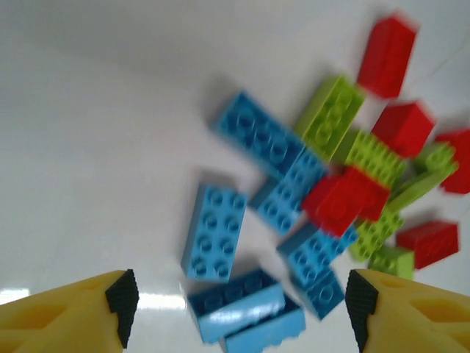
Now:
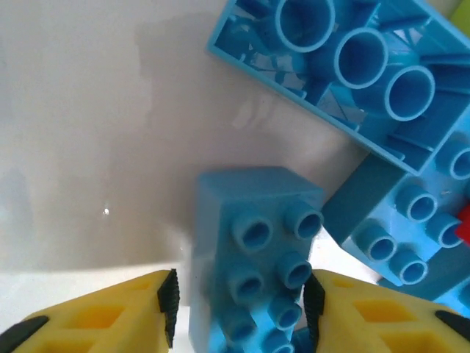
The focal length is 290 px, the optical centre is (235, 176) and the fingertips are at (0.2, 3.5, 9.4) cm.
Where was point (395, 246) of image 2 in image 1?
[278, 212]
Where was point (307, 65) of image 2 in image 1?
[245, 136]
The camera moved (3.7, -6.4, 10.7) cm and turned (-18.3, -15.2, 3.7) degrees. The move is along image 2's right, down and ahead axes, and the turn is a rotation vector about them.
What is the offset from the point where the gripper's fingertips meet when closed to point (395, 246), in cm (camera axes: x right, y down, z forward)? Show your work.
Same point in image 1: (278, 212)
Lens distortion: small
Without the rotation = (278, 212) rotated by (18.3, 15.2, -3.7) degrees = (363, 111)
Parallax in y = 111 − 246 = -135 px
Pixels from centre = 111 − 176 = -65 px
Depth = (focal length × move down − pixels from centre × move ahead) / parallax = (290 × (-6.4) − (-65) × 10.7) / (-135) = (-1856 − (-695.5)) / (-135) = -1160.5 / (-135) = 8.6 cm
Right of the camera = (x − centre x) × depth / focal length = (395 − 235) × 8.6 / 290 = 4.7 cm
Down from the camera = (y − centre y) × depth / focal length = (246 − 176) × 8.6 / 290 = 2.1 cm
Offset = (right, down, depth) − fingertips = (4.7, 2.1, 8.6) − (0.2, 3.5, 9.4) = (4.5, -1.4, -0.8) cm
Is that point where the fingertips would close? maybe
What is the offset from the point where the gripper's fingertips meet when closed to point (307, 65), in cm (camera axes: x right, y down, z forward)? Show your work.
Same point in image 1: (245, 136)
Lens distortion: small, but the shift is too small to rely on once the turn is undone
Estimated depth ≈ 7.4 cm
Right of the camera = (x − centre x) × depth / focal length = (307 − 235) × 7.4 / 290 = 1.8 cm
Down from the camera = (y − centre y) × depth / focal length = (65 − 176) × 7.4 / 290 = -2.8 cm
Offset = (right, down, depth) − fingertips = (1.8, -2.8, 7.4) − (0.2, 3.5, 9.4) = (1.6, -6.3, -2.0) cm
Is that point where the fingertips would close? no
